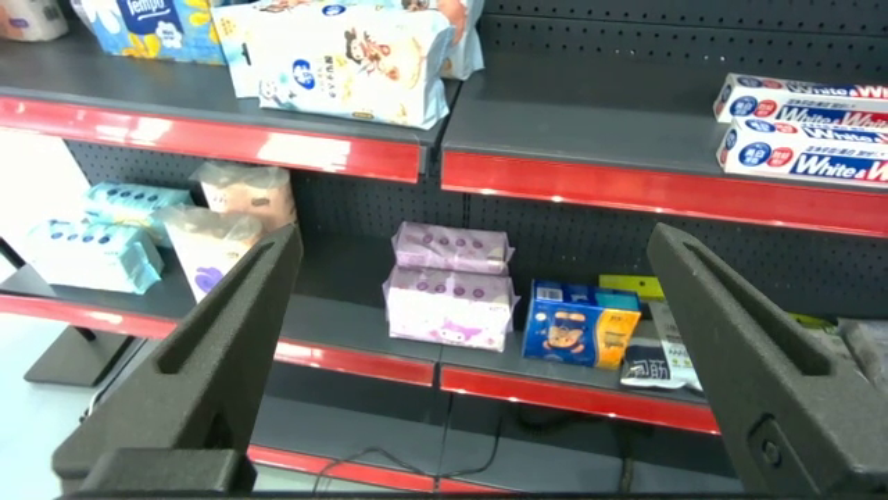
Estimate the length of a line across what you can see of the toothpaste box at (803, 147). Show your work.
Physical size ≈ 5.1 cm
Opposite edges: (801, 178), (806, 124)
Size in the image = √((806 - 801)² + (178 - 124)²) = 54 px
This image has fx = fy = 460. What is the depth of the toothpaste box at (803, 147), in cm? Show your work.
Distance = focal length · physical size / size in the image = 460 · 5.1 / 54 = 43.4 cm
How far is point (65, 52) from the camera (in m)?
0.628
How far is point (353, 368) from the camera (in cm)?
75.9
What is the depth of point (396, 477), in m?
0.955
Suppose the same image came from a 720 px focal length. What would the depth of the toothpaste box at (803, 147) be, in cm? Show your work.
Distance = focal length · physical size / size in the image = 720 · 5.1 / 54 = 68.0 cm
